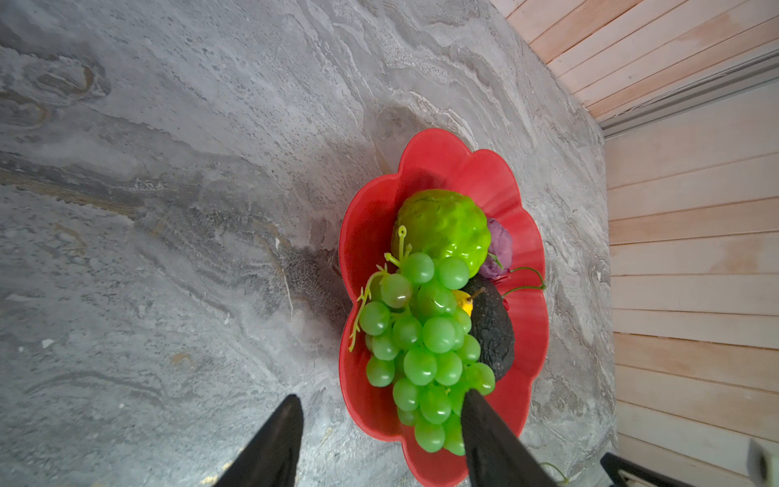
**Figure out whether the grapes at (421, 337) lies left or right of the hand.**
From what I can see, right.

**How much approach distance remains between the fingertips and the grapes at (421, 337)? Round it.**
I'd say 6 centimeters.

